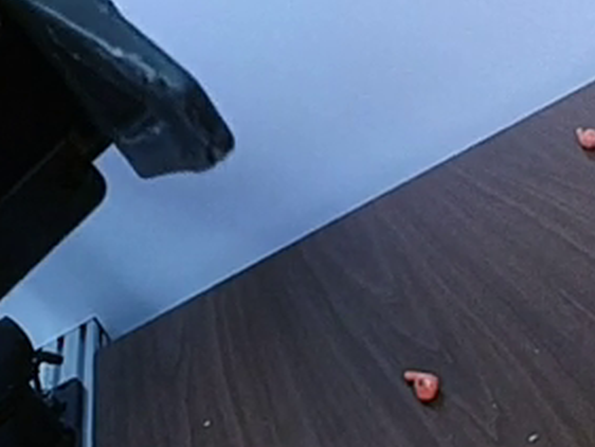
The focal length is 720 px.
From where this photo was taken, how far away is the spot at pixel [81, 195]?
~18.0 cm
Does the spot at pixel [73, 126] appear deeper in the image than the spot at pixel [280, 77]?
no
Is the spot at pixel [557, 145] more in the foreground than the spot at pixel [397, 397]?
no
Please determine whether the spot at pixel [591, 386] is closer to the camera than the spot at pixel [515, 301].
yes
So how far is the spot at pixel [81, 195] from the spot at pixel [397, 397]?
~32.2 cm
